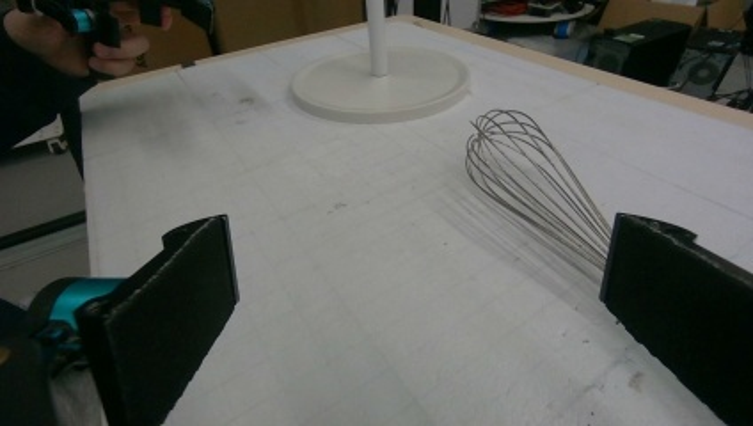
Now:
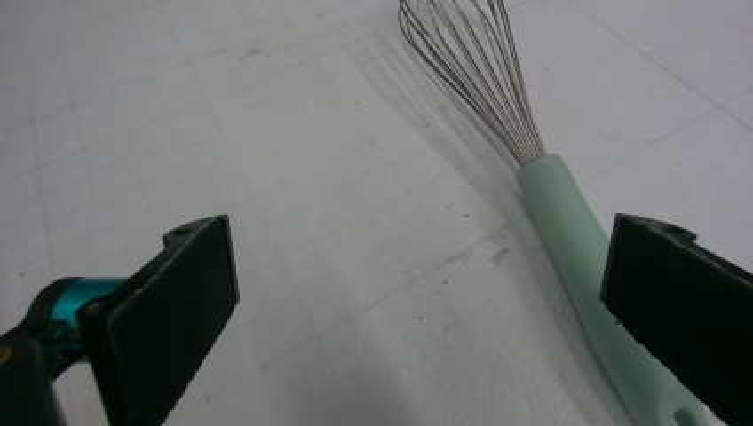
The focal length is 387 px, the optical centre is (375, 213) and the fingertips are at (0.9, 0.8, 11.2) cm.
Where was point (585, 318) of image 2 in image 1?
out of view
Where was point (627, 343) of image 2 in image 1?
out of view
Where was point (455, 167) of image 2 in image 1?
[557, 295]
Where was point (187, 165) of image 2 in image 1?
[299, 311]
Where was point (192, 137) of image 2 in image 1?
[299, 284]
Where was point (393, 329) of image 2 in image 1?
out of view
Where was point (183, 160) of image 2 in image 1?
[295, 306]
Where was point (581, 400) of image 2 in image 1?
out of view
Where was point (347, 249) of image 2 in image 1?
[481, 385]
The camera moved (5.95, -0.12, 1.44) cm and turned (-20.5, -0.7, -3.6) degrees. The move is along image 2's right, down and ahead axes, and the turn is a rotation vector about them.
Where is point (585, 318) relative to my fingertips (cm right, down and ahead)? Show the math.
Same point in image 1: out of view, so can't triangulate
Depth ≈ 14.8 cm
Right of the camera = (x − centre x) × depth / focal length = (585 − 375) × 14.8 / 387 = 8.0 cm
Down from the camera = (y − centre y) × depth / focal length = (318 − 213) × 14.8 / 387 = 4.0 cm
From the fingertips = (right, down, depth) − fingertips = (8.0, 4.0, 14.8) − (0.9, 0.8, 11.2) = (7.1, 3.2, 3.6) cm
Between the fingers? no
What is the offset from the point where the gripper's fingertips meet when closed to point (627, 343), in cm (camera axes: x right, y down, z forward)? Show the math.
Same point in image 1: out of view, so can't triangulate
Depth ≈ 12.9 cm
Right of the camera = (x − centre x) × depth / focal length = (627 − 375) × 12.9 / 387 = 8.4 cm
Down from the camera = (y − centre y) × depth / focal length = (343 − 213) × 12.9 / 387 = 4.3 cm
From the fingertips = (right, down, depth) − fingertips = (8.4, 4.3, 12.9) − (0.9, 0.8, 11.2) = (7.5, 3.5, 1.7) cm
Between the fingers? no
